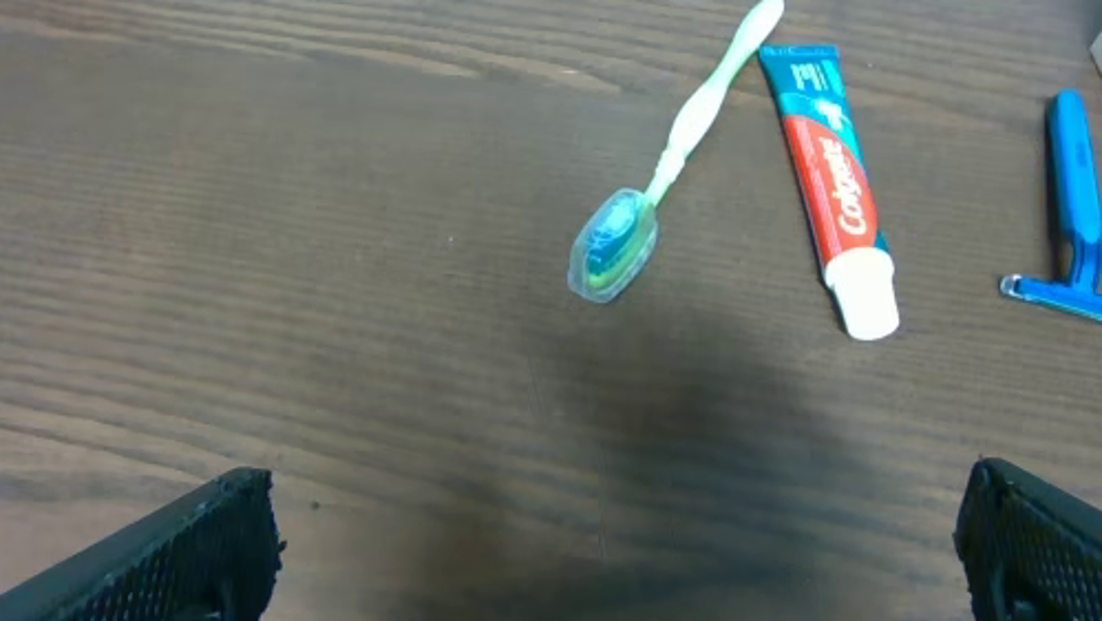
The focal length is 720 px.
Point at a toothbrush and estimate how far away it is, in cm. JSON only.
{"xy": [615, 244], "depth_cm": 23.4}
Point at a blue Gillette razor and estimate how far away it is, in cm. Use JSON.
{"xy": [1072, 295], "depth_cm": 23.4}
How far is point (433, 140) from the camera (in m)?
0.28
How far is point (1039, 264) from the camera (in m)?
0.25
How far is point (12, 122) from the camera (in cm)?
28.8
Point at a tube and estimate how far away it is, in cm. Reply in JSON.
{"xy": [802, 74], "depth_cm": 29.3}
